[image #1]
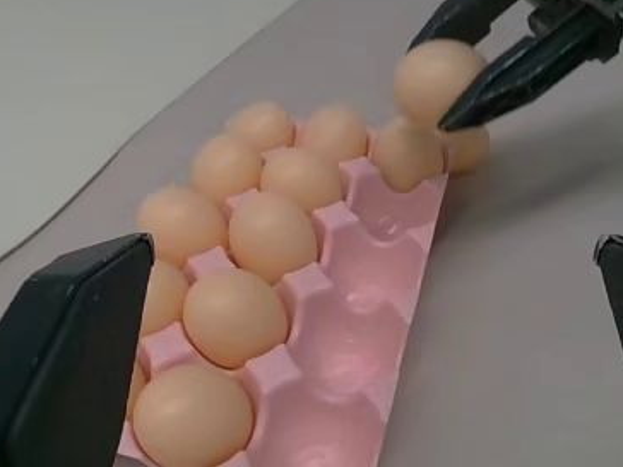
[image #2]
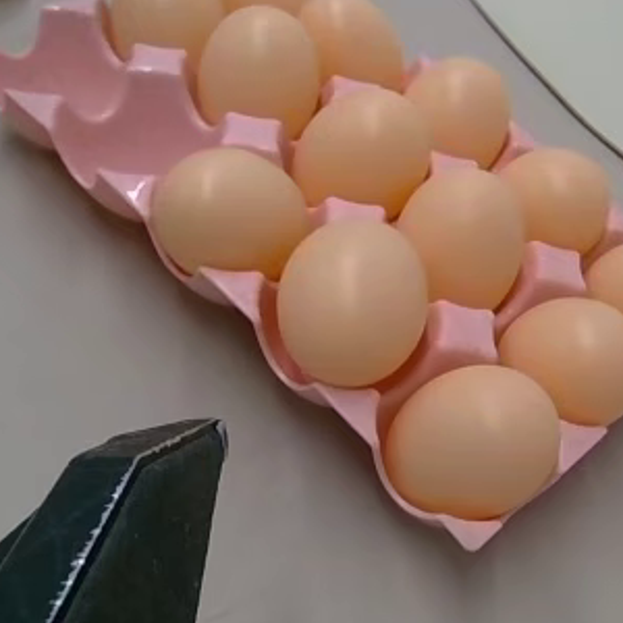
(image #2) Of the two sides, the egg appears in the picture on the right.
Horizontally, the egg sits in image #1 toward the left.
